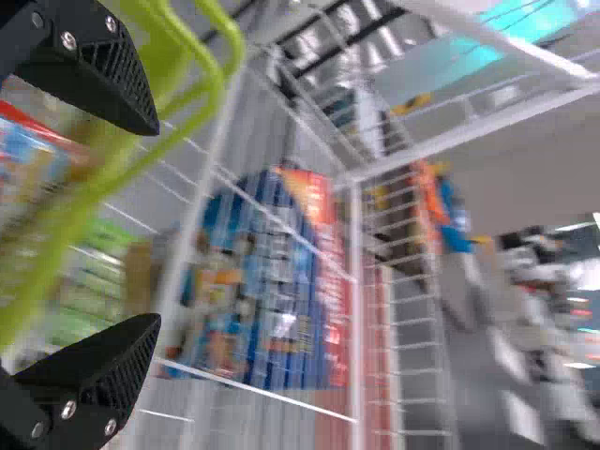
* **range to the point at (229, 230):** 0.468 metres
* **spatial distance the point at (213, 253) to the point at (229, 230):** 0.035 metres
* **the point at (224, 309) range from camera:** 0.425 metres
